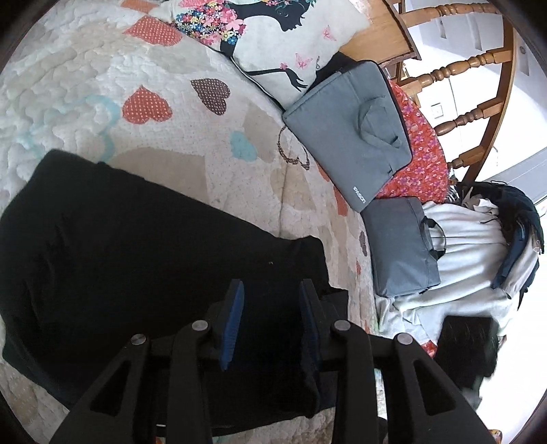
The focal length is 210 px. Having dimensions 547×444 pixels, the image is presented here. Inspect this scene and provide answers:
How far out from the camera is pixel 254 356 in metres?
0.15

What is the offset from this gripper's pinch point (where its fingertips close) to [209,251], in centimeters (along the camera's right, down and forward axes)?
(-4.9, -1.8, 3.0)

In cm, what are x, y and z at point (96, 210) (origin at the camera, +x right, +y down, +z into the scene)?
(-11.2, -1.2, 9.9)

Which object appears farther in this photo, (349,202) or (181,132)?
(349,202)

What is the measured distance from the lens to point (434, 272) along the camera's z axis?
57.1 centimetres

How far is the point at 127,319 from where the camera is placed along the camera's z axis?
9.7cm

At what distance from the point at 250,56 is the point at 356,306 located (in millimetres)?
563

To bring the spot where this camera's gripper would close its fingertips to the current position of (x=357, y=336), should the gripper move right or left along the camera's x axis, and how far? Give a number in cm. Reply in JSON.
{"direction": "right", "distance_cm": 3.2}

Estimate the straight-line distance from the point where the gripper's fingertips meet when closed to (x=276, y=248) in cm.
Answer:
9.2

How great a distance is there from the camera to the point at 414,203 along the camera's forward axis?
67.3 centimetres

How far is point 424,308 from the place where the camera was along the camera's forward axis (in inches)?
22.17

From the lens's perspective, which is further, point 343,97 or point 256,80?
point 343,97

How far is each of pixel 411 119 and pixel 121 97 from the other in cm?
66.3

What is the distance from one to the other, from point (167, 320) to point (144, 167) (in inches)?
5.08

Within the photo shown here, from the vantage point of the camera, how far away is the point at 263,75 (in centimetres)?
32.3

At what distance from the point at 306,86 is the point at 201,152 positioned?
0.30 m

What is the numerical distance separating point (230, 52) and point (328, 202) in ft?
1.22

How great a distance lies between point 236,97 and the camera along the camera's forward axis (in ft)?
0.98

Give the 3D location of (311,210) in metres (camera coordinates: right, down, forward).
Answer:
(0.071, -0.034, 0.369)

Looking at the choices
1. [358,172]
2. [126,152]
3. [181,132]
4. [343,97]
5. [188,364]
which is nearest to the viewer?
[188,364]

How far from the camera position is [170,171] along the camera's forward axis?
0.584ft

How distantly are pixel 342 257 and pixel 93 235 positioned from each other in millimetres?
427

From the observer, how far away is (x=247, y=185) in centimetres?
26.0

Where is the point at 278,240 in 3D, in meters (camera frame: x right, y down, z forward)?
(0.007, 0.012, 0.232)

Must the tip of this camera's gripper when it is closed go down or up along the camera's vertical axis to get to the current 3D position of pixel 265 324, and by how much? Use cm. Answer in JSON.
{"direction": "down", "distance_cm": 4.9}

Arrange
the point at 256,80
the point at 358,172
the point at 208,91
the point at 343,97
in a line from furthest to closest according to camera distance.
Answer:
the point at 358,172
the point at 343,97
the point at 256,80
the point at 208,91

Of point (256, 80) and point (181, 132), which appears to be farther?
point (256, 80)
